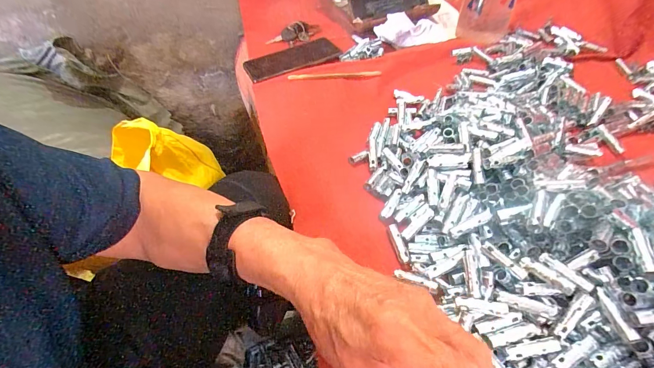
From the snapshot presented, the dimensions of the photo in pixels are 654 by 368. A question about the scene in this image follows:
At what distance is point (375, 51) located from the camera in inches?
21.18

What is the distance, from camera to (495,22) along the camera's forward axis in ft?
1.795

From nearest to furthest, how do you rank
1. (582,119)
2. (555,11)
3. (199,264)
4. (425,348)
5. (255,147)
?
(425,348) < (199,264) < (582,119) < (555,11) < (255,147)

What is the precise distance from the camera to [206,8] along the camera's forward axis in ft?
2.223

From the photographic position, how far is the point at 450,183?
1.055 ft

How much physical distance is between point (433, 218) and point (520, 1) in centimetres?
57.3

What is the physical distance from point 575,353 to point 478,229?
4.35 inches

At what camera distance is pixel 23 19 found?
61.4cm

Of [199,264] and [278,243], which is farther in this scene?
[199,264]

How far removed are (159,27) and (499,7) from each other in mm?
656

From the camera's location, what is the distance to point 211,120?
2.789ft

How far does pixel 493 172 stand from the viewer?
329mm

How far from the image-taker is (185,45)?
71.2 cm

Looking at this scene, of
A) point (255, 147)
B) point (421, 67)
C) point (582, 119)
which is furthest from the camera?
point (255, 147)

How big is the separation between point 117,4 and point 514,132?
735 millimetres

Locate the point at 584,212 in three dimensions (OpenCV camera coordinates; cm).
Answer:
(21.1, 2.3, 26.0)

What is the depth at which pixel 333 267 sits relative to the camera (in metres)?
0.223

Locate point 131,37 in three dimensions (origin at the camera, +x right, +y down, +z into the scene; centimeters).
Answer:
(-41.3, -31.0, 66.9)

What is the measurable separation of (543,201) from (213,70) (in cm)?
73.7

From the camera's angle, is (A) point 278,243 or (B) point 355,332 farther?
(A) point 278,243

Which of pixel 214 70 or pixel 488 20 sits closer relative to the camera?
pixel 488 20

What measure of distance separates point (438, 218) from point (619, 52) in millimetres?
474

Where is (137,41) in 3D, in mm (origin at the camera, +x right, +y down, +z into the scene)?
(-406, -306, 677)
